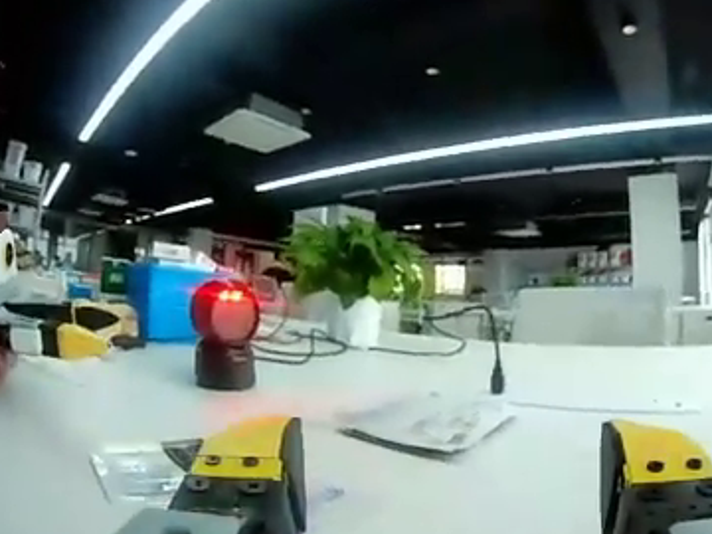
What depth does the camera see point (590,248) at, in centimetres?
484.6 centimetres.
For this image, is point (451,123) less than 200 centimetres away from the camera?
No.
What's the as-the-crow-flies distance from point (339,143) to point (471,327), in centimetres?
250.9 centimetres.
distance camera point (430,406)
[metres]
0.430 metres.
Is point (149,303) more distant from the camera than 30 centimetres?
Yes.
